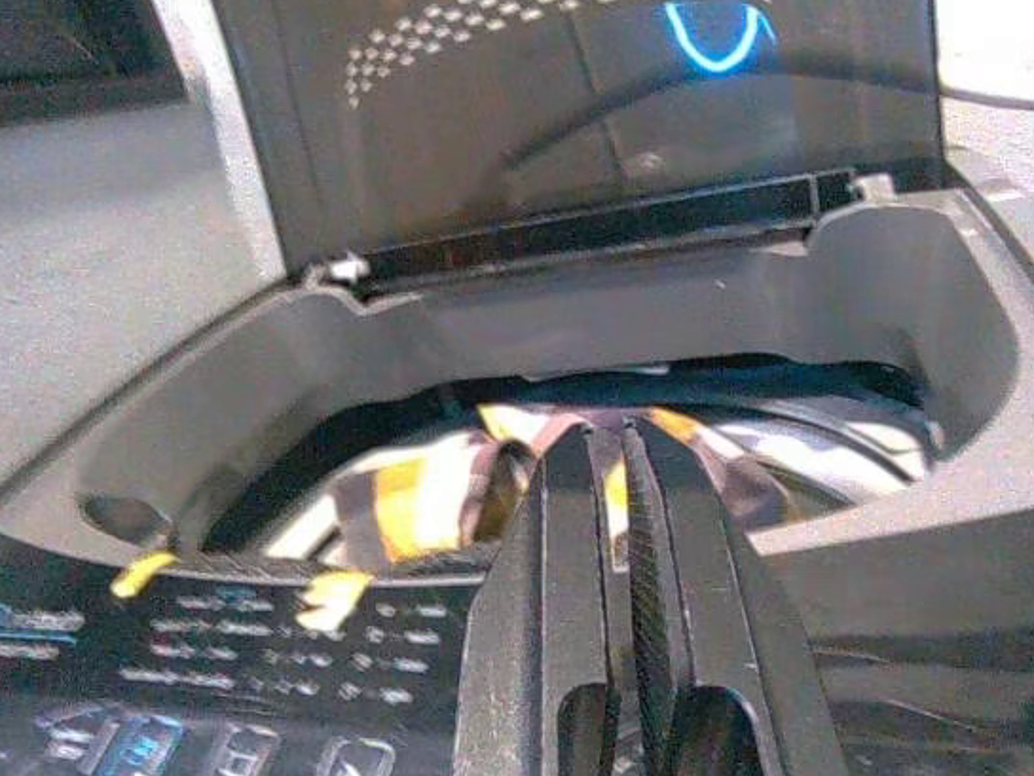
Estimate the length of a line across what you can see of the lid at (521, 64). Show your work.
Actual size ≈ 41.5 cm
Endpoints: (241, 83), (932, 38)
Apparent size = √((932 - 241)² + (83 - 38)²) = 692 px
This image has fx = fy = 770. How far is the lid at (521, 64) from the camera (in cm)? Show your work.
Distance = focal length × actual size / apparent size = 770 × 41.5 / 692 = 46.2 cm
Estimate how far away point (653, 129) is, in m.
0.458
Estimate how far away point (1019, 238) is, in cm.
28.8
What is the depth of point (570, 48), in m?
0.453
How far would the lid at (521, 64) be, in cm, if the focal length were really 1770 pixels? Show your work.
Distance = focal length × actual size / apparent size = 1770 × 41.5 / 692 = 106.1 cm
